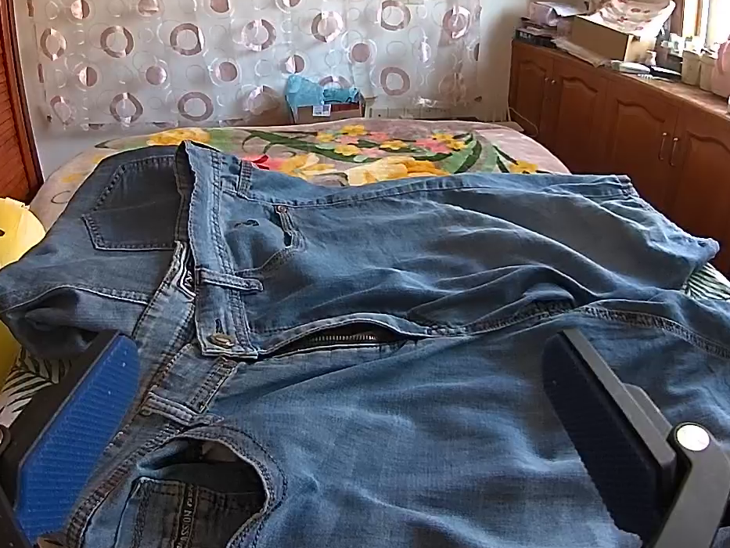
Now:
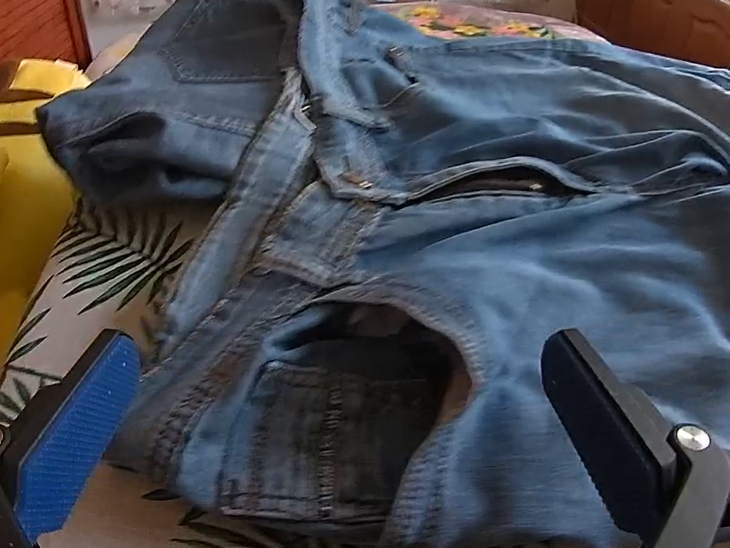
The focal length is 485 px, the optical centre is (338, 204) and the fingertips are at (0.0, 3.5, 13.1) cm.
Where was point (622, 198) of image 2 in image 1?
[452, 340]
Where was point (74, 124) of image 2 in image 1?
[13, 294]
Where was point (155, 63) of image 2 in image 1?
[78, 231]
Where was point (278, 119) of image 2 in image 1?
[165, 290]
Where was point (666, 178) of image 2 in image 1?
[503, 314]
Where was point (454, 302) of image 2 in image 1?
[264, 442]
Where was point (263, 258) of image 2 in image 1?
[148, 403]
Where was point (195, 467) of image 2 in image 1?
[95, 542]
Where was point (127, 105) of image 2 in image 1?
[51, 280]
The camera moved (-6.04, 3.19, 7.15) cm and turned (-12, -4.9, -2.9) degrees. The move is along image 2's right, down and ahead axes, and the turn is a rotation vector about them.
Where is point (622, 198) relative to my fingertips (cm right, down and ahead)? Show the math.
Same point in image 1: (452, 340)
Lens distortion: too large to triangulate
Depth by eye ≈ 23.7 cm
Right of the camera ≈ 15.9 cm
Down from the camera ≈ -0.3 cm
Offset = (right, down, depth) - fingertips = (15.9, -0.3, 23.7) - (0.0, 3.5, 13.1) = (15.9, -3.8, 10.6) cm
Would the fingertips close on that exact spot? no
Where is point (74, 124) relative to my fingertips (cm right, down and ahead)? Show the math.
Same point in image 1: (13, 294)
Lens distortion: too large to triangulate
Depth by eye ≈ 21.9 cm
Right of the camera ≈ -13.5 cm
Down from the camera ≈ -4.1 cm
Offset = (right, down, depth) - fingertips = (-13.5, -4.1, 21.9) - (0.0, 3.5, 13.1) = (-13.5, -7.6, 8.8) cm
Would the fingertips close on that exact spot? no
